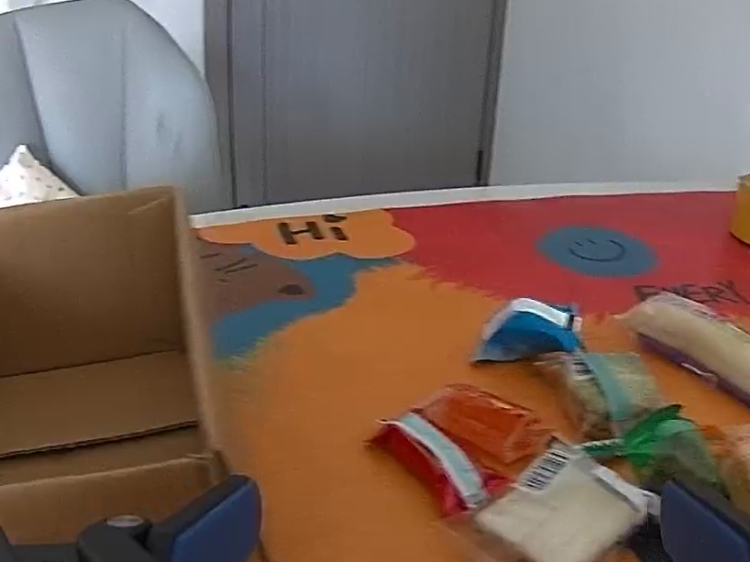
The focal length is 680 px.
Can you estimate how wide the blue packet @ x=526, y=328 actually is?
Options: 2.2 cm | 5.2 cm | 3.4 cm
3.4 cm
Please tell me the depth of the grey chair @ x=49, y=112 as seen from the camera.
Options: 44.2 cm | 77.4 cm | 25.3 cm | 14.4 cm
77.4 cm
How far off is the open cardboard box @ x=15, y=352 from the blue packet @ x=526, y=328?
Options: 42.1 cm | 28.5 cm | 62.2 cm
28.5 cm
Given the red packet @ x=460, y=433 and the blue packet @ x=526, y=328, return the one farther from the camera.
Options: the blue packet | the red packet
the blue packet
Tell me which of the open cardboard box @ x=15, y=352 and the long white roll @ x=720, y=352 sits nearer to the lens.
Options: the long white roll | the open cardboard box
the open cardboard box
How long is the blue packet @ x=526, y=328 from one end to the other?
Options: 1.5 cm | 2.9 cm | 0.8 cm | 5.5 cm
5.5 cm
